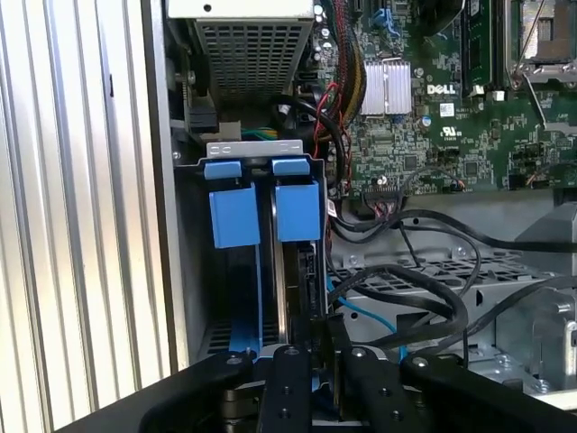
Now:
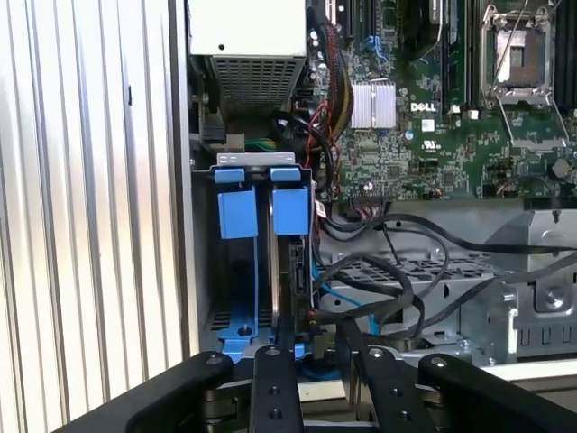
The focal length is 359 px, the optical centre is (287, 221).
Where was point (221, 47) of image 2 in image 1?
[207, 8]
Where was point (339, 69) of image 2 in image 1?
[349, 44]
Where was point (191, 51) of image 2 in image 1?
[169, 14]
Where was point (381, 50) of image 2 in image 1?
[393, 25]
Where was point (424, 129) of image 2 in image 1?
[442, 114]
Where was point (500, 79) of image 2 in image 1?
[527, 56]
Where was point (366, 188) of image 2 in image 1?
[380, 182]
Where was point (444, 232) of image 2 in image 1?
[468, 229]
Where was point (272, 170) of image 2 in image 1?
[275, 163]
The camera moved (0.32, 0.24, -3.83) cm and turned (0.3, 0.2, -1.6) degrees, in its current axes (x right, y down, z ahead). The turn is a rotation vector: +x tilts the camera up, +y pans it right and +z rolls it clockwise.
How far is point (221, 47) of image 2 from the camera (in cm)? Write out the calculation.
Same point in image 1: (207, 8)
Lens distortion: small
Without the rotation = (207, 8) rotated by (-0.3, -0.2, 1.6) degrees = (212, 8)
Parallax in y = 8 - 47 = -39 px
Pixels from centre = 8 - 221 = -213 px
Depth = (focal length × move down - pixels from centre × move ahead) / parallax = (359 × 0.24 - (-213) × (-3.83)) / (-39) = (86.16 - 815.79) / (-39) = -729.63 / (-39) = 18.7 cm
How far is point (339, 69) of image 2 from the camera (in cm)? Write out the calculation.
Same point in image 1: (349, 44)
Lens distortion: small
Without the rotation = (349, 44) rotated by (-0.3, -0.2, 1.6) degrees = (352, 48)
Parallax in y = 48 - 69 = -21 px
Pixels from centre = 48 - 221 = -173 px
Depth = (focal length × move down - pixels from centre × move ahead) / parallax = (359 × 0.24 - (-173) × (-3.83)) / (-21) = (86.16 - 662.59) / (-21) = -576.43 / (-21) = 27.4 cm
